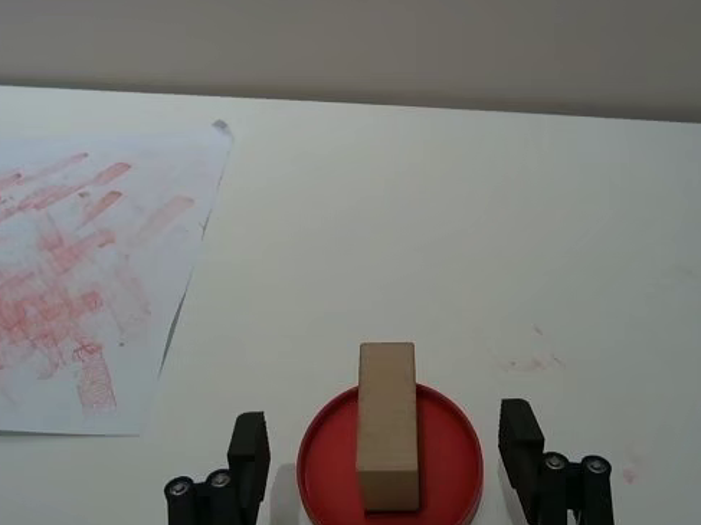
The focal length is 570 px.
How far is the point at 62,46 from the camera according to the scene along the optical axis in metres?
0.395

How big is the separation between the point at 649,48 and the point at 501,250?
0.146 m

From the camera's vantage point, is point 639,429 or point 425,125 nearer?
point 639,429

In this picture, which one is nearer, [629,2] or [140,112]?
[629,2]

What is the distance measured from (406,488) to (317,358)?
0.080m

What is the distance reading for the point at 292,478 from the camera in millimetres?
209

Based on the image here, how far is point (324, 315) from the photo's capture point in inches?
10.06

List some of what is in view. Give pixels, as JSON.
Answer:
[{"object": "stamp", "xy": [387, 426]}]

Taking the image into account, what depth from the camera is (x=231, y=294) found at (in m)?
0.268

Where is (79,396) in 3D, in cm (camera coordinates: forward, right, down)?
(23.9, -11.3, 5.6)

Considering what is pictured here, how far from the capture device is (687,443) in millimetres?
204

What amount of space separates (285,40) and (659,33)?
211mm

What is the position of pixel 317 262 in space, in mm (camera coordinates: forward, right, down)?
(274, -16, 0)

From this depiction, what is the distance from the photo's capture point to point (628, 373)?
22.2 cm

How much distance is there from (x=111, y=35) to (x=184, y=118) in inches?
3.42

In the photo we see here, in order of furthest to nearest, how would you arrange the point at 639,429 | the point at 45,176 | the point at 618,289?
the point at 45,176, the point at 618,289, the point at 639,429

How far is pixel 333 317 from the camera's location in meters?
0.255

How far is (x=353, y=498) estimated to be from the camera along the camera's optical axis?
19.1cm
